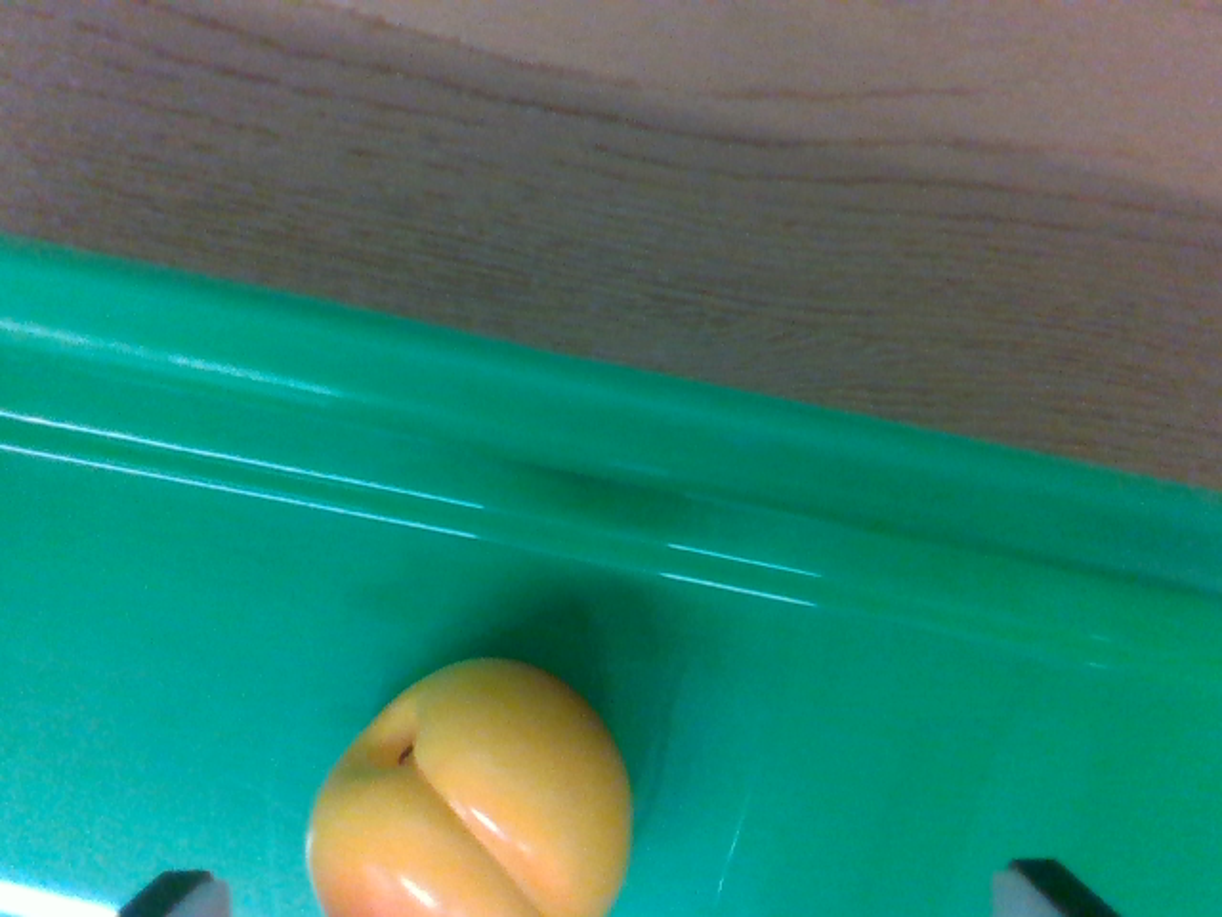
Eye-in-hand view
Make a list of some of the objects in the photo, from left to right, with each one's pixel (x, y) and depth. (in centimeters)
1. orange peach: [487, 788]; 21.2 cm
2. green plastic tray: [837, 665]; 26.5 cm

